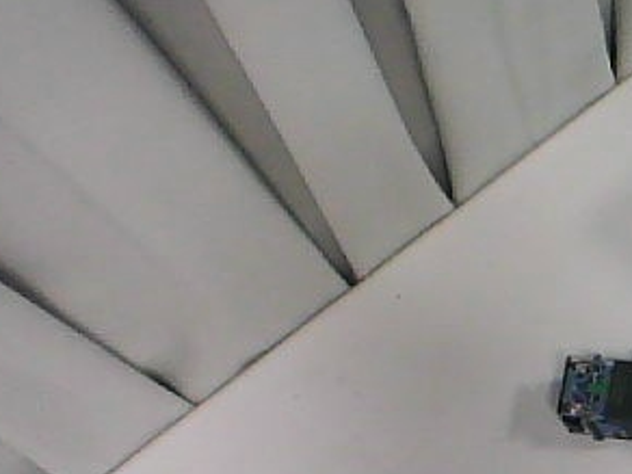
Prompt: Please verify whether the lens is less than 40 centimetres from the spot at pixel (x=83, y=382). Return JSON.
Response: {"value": false}

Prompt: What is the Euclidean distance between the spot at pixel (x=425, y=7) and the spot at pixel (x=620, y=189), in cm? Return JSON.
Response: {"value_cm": 19.4}

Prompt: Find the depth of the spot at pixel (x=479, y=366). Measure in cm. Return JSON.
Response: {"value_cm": 57.9}

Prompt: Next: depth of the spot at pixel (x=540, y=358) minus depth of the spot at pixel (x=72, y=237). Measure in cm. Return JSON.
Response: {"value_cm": 10.3}

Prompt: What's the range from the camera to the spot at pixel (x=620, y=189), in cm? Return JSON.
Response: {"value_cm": 59.8}

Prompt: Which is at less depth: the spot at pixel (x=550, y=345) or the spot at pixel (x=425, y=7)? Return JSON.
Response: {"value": "spot at pixel (x=425, y=7)"}

